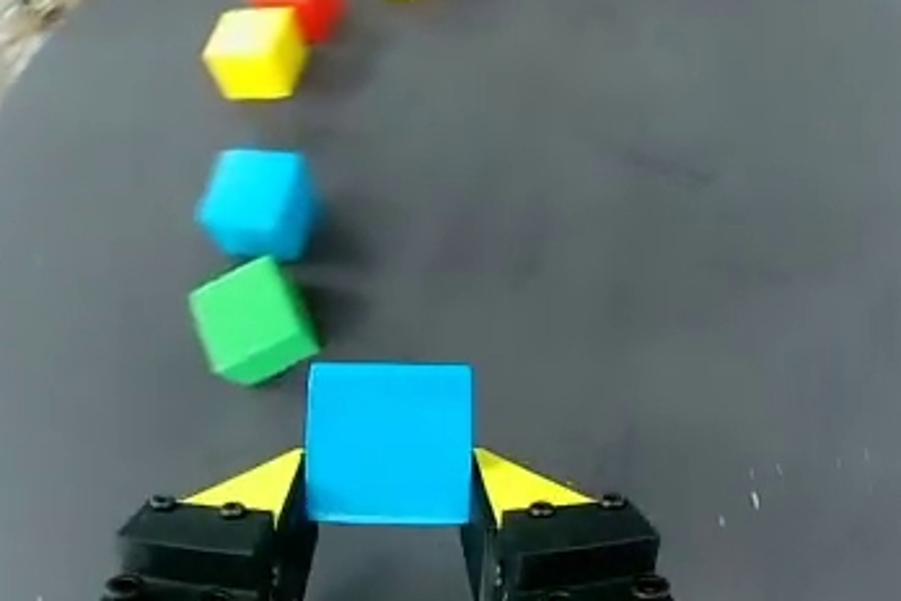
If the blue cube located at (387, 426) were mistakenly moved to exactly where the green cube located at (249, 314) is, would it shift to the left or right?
Left
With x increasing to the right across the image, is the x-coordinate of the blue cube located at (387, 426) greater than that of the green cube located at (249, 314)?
Yes
